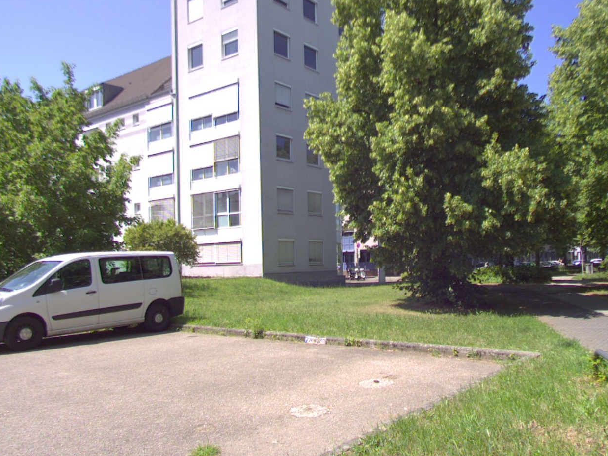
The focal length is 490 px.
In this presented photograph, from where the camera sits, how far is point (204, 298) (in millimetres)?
17001

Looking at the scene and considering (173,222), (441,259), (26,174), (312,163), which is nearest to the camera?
(441,259)

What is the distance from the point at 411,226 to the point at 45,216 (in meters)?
12.8

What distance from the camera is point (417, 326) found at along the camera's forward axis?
9.92 metres

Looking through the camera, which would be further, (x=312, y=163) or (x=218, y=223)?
(x=312, y=163)

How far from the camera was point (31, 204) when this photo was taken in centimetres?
1661

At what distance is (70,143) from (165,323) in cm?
1036

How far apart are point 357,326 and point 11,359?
6303mm

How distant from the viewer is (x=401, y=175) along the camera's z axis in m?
13.1

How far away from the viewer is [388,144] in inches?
511

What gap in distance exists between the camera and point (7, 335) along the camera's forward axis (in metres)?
9.34

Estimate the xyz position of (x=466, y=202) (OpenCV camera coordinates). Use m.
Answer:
(4.12, -0.63, 12.27)

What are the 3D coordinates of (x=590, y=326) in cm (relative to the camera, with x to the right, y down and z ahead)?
(594, 199, 982)

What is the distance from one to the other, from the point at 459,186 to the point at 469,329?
5.09 meters

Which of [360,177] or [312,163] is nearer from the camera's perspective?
[360,177]

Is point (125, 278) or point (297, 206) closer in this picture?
point (125, 278)

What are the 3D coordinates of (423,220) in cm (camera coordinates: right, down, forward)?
(316, -18, 1277)

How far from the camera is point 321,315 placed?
41.9 feet

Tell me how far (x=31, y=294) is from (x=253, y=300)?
945cm

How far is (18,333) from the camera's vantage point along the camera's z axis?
31.2 feet

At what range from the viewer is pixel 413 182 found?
1262cm

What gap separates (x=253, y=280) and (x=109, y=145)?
9342 millimetres

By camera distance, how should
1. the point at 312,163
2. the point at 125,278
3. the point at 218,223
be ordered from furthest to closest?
1. the point at 312,163
2. the point at 218,223
3. the point at 125,278
